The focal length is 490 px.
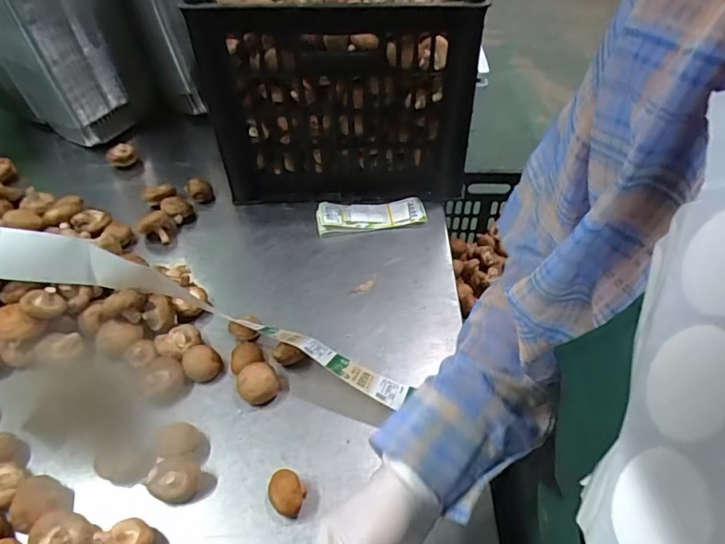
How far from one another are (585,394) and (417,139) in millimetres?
547

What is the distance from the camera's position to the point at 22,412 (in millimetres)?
588

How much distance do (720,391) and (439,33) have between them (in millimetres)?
628

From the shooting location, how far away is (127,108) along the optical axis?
85.7 cm

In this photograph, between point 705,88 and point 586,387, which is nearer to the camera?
point 705,88

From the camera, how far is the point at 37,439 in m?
0.575

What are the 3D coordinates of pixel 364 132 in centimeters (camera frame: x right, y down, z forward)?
(0.3, -20.5, 72.0)

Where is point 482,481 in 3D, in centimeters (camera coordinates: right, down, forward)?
(9.2, 15.9, 36.8)

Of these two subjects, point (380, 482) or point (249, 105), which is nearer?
point (380, 482)

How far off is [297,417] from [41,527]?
246mm

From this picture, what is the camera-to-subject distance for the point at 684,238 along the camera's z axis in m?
0.110

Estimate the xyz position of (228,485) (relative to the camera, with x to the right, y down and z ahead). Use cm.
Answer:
(-13.6, 21.8, 50.8)

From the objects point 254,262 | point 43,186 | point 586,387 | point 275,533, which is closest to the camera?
point 586,387

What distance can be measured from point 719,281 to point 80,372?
64.5 centimetres

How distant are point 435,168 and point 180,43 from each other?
1.578 feet

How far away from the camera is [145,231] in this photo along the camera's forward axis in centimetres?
72.2

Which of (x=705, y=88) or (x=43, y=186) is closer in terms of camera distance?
(x=705, y=88)

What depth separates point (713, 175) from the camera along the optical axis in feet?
0.359

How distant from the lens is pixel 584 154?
0.242 m

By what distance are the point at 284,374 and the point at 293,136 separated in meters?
0.348

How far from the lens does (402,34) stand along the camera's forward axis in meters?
0.618

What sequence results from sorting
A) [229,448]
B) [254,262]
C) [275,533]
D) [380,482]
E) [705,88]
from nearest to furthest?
[705,88], [380,482], [275,533], [229,448], [254,262]

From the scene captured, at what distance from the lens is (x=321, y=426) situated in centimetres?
53.9
